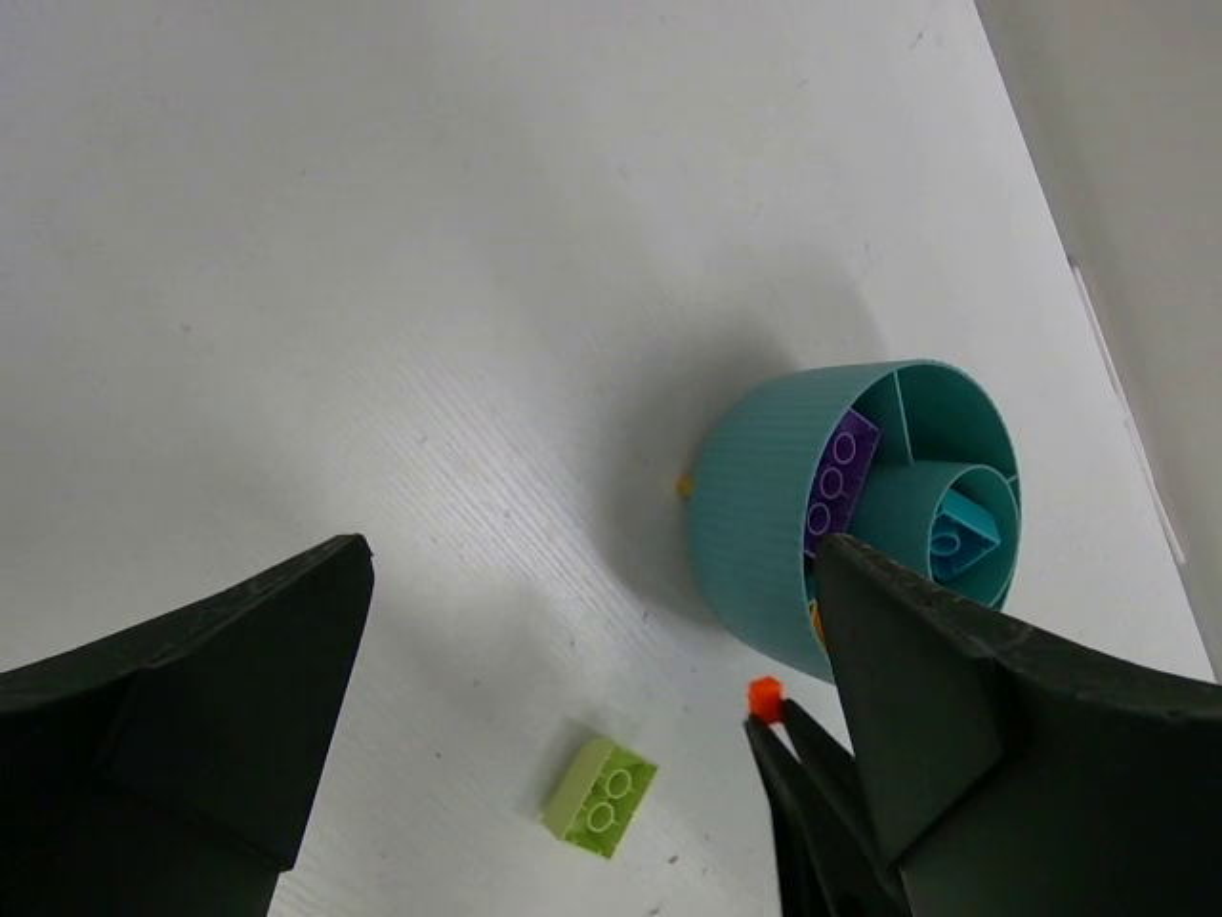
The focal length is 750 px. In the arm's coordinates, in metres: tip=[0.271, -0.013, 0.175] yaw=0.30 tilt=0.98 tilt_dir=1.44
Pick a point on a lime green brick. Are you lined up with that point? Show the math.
Lime green brick: at (608, 778)
Where the gripper would land, going straight down: (372, 499)
Error right in the image ≈ 0.096 m
Error up in the image ≈ -0.128 m
Image right, in the arm's axes = (cos(yaw), sin(yaw)) = (cos(0.30), sin(0.30)) = (0.955, 0.296)
Image up, in the arm's axes = (-sin(yaw), cos(yaw)) = (-0.296, 0.955)
Move = error right × image right + error up × image up = 0.096 × (0.955, 0.296) + (-0.128) × (-0.296, 0.955) = (0.130, -0.094) m
Goal = tip + move = (0.271, -0.013) + (0.130, -0.094) = (0.401, -0.107) m
Length of the move = √(0.130² + (-0.094)²) = 0.160 m
Lined up (within 0.02 m)? 0.160 ≥ 0.02, so no
